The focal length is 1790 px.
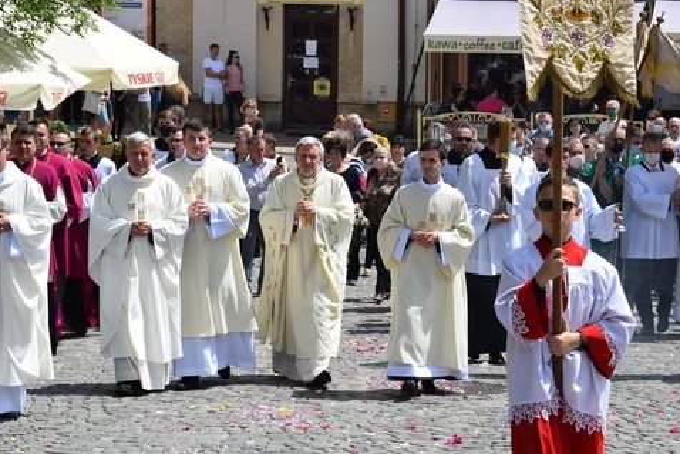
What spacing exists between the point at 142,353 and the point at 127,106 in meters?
18.8

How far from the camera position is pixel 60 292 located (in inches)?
635

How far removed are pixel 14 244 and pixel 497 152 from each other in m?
4.29

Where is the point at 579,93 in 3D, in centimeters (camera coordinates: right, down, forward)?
(104, -58, 781)

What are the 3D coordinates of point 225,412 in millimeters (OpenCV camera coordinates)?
(-757, 1223, 11821)

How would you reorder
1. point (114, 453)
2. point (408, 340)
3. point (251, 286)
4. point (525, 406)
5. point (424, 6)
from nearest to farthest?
1. point (525, 406)
2. point (114, 453)
3. point (408, 340)
4. point (251, 286)
5. point (424, 6)

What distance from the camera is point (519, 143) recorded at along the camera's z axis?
2037 cm

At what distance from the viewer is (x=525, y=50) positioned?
769 centimetres

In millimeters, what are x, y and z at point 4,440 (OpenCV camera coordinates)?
(-2032, 1295, 10813)

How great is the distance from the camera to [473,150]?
1474 cm

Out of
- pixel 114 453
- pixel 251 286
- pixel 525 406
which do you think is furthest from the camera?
pixel 251 286

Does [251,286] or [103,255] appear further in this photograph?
[251,286]

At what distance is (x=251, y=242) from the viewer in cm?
1814

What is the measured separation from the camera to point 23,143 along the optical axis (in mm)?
14193

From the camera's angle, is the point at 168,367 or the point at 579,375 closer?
the point at 579,375

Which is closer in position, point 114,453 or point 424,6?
point 114,453

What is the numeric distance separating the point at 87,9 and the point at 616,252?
238 inches

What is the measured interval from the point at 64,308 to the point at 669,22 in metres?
17.0

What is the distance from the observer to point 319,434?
11040mm

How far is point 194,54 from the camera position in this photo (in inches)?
1367

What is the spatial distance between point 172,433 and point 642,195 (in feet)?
23.0

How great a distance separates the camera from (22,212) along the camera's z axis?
11943 mm

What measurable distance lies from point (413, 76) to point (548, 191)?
88.2 ft
